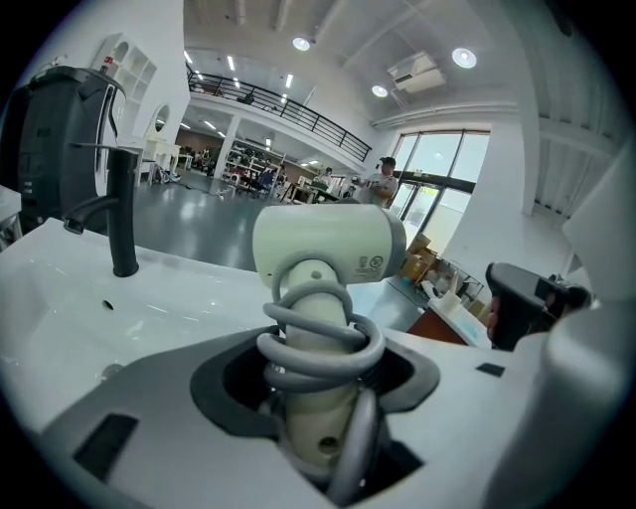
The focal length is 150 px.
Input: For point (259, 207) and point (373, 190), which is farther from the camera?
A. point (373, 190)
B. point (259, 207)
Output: B
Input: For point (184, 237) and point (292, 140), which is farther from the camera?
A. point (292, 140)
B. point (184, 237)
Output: A
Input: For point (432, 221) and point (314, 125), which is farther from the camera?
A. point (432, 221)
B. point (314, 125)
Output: B
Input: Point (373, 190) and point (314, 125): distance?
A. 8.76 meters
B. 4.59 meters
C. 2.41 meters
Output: B
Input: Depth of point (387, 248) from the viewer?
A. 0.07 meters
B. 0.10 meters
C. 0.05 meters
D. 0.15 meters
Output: B
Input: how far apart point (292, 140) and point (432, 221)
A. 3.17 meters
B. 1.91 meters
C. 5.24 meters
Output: C
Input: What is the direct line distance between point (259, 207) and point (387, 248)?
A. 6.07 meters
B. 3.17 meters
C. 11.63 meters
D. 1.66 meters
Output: B
